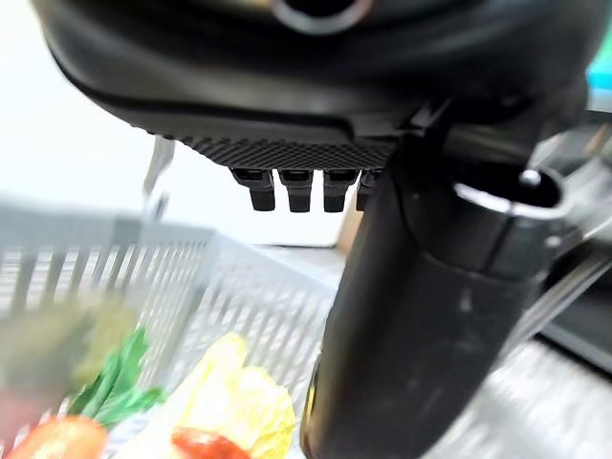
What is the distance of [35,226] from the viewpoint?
152 mm

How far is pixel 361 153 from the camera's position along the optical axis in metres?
0.078

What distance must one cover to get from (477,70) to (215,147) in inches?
2.58

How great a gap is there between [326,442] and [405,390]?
4.6cm

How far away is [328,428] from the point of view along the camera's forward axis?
0.096 m

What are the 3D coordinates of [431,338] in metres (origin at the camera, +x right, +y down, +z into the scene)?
(0.023, 0.021, 0.061)

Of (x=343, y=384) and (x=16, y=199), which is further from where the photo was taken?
(x=16, y=199)

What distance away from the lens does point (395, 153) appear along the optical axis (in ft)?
0.203

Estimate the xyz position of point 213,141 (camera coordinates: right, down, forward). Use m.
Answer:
(-0.028, -0.026, 0.076)

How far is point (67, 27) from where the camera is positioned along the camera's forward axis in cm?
4.3

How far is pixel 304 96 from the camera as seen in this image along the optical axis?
5.1 cm

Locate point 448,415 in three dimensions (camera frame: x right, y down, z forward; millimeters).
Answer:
(31, 43, 71)

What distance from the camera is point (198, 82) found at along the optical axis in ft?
0.166

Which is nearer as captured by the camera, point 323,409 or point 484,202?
point 484,202

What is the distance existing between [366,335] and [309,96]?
5.3 centimetres

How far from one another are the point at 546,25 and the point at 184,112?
62 mm

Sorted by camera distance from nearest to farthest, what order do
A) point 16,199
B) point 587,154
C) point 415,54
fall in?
1. point 415,54
2. point 16,199
3. point 587,154

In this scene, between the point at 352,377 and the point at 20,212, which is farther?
the point at 20,212

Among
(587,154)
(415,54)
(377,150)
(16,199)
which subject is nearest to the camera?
(415,54)

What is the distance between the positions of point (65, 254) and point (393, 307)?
19.9cm

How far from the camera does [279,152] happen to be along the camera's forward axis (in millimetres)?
85

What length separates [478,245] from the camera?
0.164 feet

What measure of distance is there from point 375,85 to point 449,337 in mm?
50
